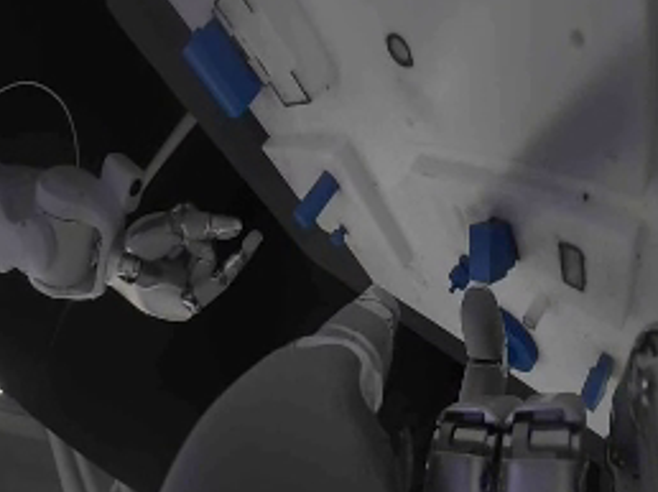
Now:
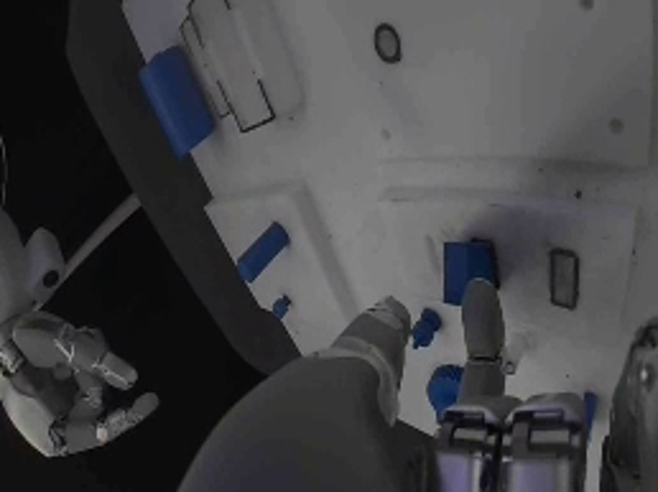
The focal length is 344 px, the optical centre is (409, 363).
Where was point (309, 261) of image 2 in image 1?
[358, 205]
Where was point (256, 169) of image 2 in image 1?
[304, 122]
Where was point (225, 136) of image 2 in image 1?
[271, 98]
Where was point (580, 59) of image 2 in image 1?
[575, 88]
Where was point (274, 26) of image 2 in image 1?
[298, 14]
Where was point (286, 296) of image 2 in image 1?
[343, 226]
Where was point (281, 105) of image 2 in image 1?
[315, 88]
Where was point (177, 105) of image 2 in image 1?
[222, 78]
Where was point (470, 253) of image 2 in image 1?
[491, 231]
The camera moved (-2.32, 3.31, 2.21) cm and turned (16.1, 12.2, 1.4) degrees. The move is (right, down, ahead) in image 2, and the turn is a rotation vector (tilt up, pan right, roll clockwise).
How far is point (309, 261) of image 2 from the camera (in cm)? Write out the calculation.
Same point in image 1: (358, 205)
Lens distortion: too large to triangulate
Estimated depth: about 22.2 cm
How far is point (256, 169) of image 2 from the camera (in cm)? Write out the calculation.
Same point in image 1: (304, 122)
Lens distortion: too large to triangulate
Estimated depth: about 21.4 cm
